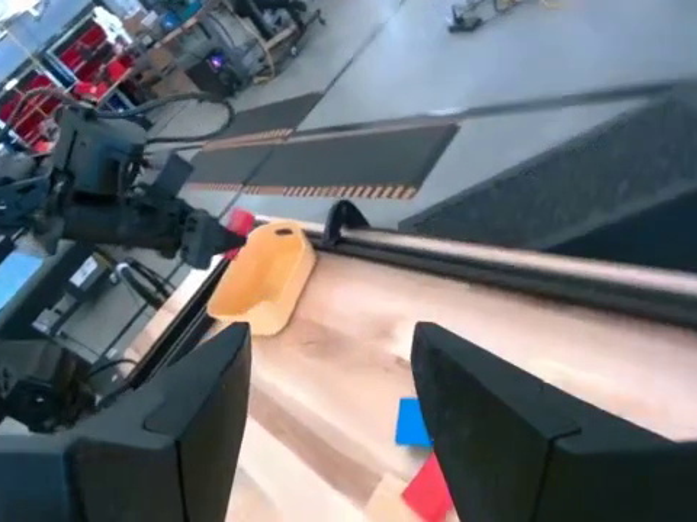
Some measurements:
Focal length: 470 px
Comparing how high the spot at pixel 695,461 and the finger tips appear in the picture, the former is lower.
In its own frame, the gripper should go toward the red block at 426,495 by 3 inches right and 9 inches down.
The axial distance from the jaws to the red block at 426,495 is 6 inches.
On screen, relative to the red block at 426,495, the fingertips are higher.
